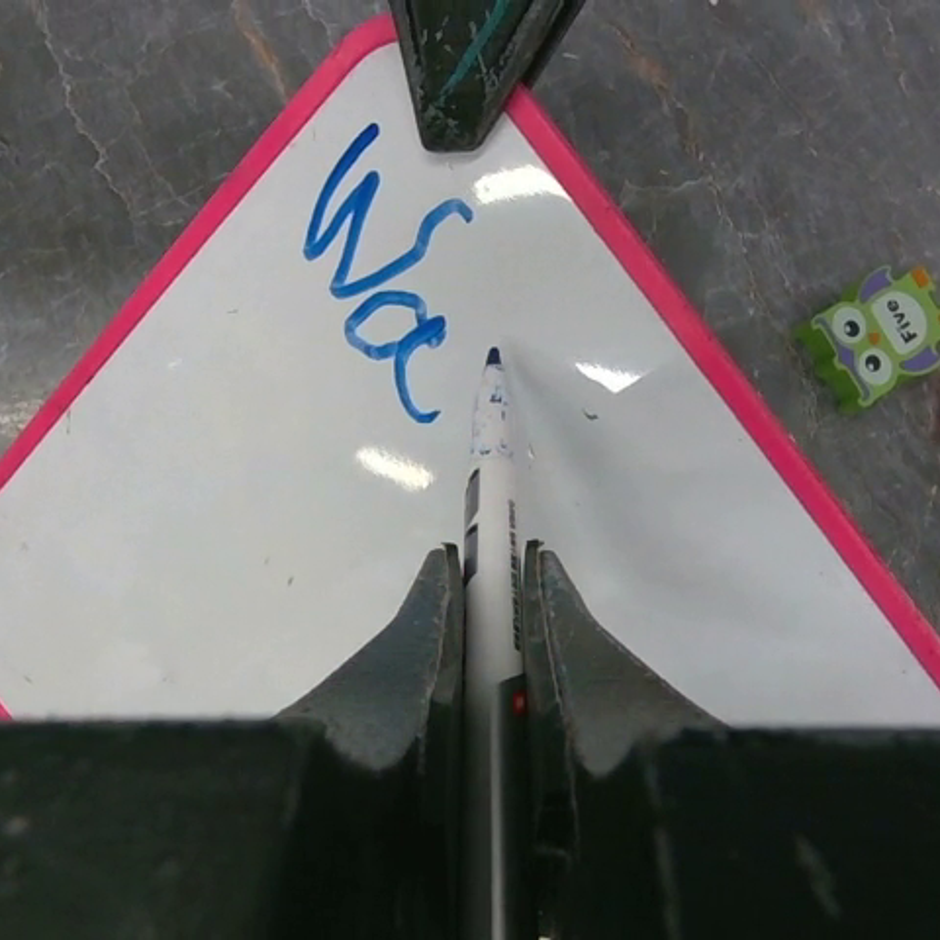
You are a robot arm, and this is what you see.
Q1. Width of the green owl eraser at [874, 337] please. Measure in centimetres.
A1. about 4.7 centimetres

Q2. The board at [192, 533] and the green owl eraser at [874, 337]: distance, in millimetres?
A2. about 313 millimetres

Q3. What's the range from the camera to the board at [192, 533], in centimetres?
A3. about 24.2 centimetres

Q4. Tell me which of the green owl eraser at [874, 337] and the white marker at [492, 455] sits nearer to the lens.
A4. the white marker

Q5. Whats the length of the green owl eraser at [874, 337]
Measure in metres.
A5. about 0.070 metres

